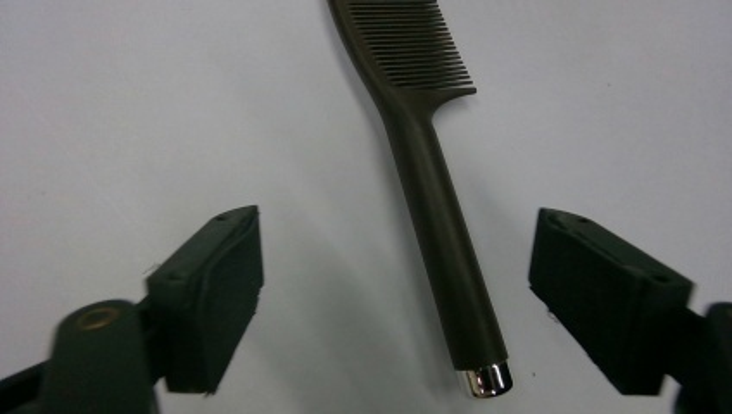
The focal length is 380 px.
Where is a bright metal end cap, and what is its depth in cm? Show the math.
Pixel: (489, 383)
Endpoints: (466, 386), (509, 377)
Size in pixels = sqrt((509 - 466)^2 + (386 - 377)^2) = 44 px
True size: about 1.5 cm
Distance from the camera = focal length * true size / size in pixels = 380 * 1.5 / 44 = 13.0 cm
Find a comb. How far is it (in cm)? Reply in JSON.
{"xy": [394, 33], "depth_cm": 16.2}
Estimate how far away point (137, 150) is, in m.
0.139
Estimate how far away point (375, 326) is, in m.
0.138
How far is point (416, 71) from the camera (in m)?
0.158
